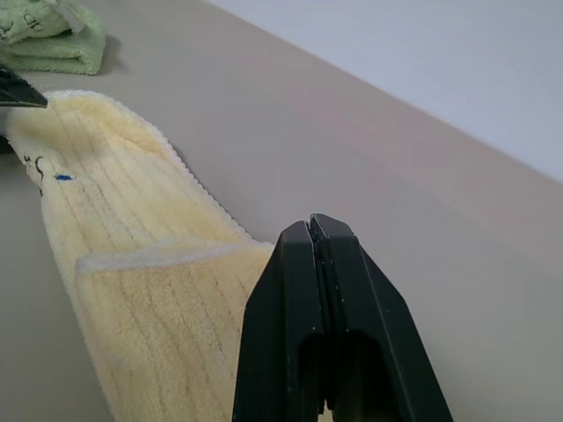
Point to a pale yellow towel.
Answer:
(133,255)

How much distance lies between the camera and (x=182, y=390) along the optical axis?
128 millimetres

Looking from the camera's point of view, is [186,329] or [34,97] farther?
[34,97]

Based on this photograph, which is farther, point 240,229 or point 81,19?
point 81,19

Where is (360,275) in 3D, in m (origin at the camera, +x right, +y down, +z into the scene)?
(0.016, 0.013, 0.067)

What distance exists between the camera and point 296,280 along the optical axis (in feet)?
0.22

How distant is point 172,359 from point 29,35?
0.36m

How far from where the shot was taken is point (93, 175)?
23.7 centimetres

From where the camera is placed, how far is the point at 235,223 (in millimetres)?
237

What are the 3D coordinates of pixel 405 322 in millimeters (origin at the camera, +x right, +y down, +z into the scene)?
(23, 20, 62)

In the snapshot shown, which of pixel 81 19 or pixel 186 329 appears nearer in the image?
pixel 186 329

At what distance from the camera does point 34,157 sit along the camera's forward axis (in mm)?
234

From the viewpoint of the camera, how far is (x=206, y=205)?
0.24 meters

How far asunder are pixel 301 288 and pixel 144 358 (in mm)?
98

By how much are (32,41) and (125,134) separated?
0.17 metres

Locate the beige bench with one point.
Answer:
(369, 176)

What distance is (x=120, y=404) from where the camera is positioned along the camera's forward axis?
0.13 metres

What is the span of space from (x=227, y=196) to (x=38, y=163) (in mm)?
129

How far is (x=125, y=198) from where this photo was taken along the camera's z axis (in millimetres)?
226
